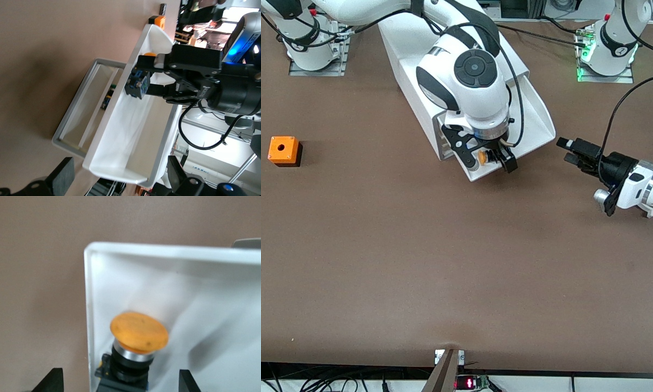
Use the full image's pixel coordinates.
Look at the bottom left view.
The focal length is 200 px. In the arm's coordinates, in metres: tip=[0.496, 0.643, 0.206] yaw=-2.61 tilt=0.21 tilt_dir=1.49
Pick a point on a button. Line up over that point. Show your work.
Button: pixel (138, 332)
Going straight down, the gripper lands at: (122, 374)
Error right in the picture: about 0.016 m
Error up in the picture: about 0.051 m
Picture right, in the arm's axes = (cos(yaw), sin(yaw)) = (cos(-2.61), sin(-2.61)) = (-0.862, -0.507)
Picture up, in the arm's axes = (-sin(yaw), cos(yaw)) = (0.507, -0.862)
Move = error right * picture right + error up * picture up = 0.016 * (-0.862, -0.507) + 0.051 * (0.507, -0.862) = (0.012, -0.052) m
New position = tip + move = (0.496, 0.643) + (0.012, -0.052) = (0.508, 0.591) m
Length of the move = sqrt(0.012^2 + (-0.052)^2) = 0.053 m
Lined up before the move (within 0.02 m)? 0.053 >= 0.02, so no
